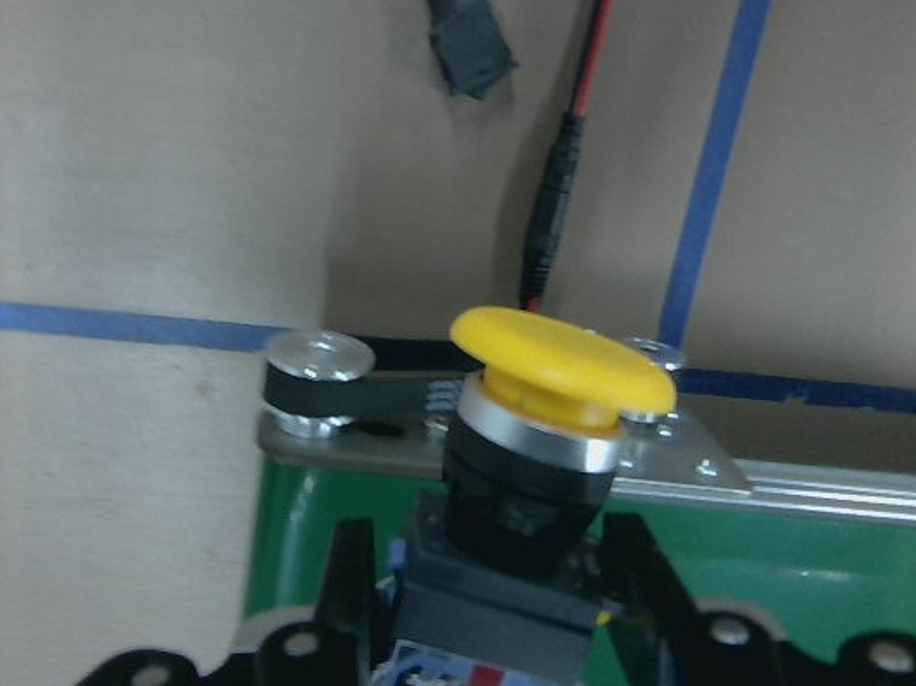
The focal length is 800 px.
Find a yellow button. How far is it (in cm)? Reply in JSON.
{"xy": [563, 376], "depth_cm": 14.1}
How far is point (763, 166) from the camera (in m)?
0.263
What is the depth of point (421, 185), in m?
0.255
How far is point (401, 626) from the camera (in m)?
0.112
